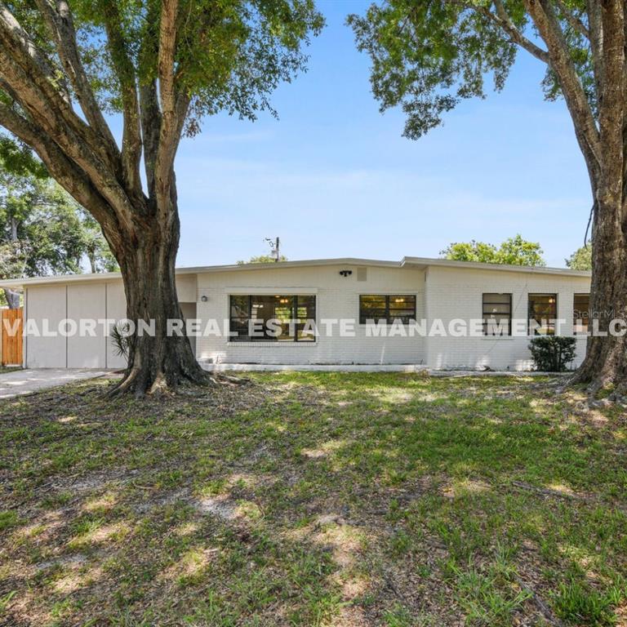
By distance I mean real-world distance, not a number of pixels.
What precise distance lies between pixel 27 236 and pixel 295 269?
69.9ft

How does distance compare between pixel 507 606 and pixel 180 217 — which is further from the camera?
pixel 180 217

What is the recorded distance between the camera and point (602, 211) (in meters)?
6.68

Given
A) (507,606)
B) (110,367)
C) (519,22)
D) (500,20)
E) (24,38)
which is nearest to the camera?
(507,606)

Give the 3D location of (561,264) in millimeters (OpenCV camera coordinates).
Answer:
(32312, -6335, 49844)

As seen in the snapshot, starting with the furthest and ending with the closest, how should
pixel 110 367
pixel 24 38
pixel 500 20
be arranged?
pixel 110 367 → pixel 500 20 → pixel 24 38

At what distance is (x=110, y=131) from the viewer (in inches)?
276

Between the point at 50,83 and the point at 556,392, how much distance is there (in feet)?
30.9

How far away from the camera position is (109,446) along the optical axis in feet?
14.6

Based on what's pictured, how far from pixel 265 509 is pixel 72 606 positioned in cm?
129

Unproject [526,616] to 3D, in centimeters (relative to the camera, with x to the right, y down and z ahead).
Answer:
(101, 144, 182)

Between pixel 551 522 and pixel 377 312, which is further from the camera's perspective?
pixel 377 312

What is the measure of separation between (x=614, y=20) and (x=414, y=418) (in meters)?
6.67

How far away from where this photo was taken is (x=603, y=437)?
4559 mm

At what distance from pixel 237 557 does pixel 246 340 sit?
9.74 m

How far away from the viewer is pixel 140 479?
348 cm

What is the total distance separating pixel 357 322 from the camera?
11805mm

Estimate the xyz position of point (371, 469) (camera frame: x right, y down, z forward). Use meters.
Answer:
(0.54, 1.48, 3.62)

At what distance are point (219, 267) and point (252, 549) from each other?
968 centimetres

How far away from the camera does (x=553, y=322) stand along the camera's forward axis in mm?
11266

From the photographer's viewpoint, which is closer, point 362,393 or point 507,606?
point 507,606

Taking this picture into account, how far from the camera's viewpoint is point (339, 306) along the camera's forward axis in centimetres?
1177

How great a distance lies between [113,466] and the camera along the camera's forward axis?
3826 mm
